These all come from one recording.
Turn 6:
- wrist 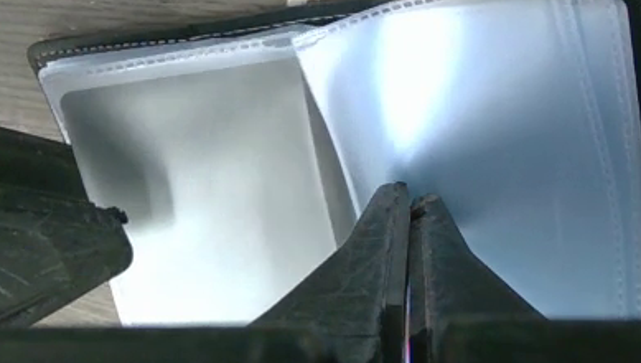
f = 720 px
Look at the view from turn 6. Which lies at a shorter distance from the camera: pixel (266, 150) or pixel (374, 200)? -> The closer one is pixel (374, 200).
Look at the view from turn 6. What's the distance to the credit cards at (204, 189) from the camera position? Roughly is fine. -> I'd say 18cm.
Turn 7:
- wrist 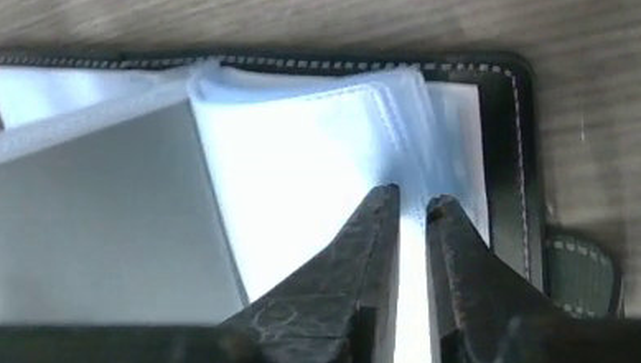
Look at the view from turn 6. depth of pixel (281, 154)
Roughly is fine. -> About 16cm from the camera.
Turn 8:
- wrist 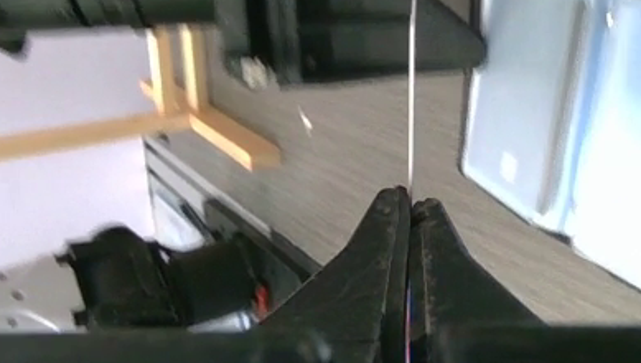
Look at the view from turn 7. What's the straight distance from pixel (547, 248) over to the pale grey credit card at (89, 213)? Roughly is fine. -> Roughly 10cm.
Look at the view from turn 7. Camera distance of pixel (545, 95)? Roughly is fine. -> I'd say 13cm.
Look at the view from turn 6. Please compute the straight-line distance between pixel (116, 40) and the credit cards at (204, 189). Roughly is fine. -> I'd say 4cm.
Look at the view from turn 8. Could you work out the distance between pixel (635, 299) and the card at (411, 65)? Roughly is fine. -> It's about 12cm.
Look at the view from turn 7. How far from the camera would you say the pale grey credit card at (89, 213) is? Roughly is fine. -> Close to 16cm.
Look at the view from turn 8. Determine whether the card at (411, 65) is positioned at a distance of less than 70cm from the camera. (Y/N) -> Y
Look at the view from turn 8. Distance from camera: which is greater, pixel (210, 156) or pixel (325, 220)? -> Pixel (210, 156) lies farther out.
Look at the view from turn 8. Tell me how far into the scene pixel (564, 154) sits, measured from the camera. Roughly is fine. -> 26cm, roughly.
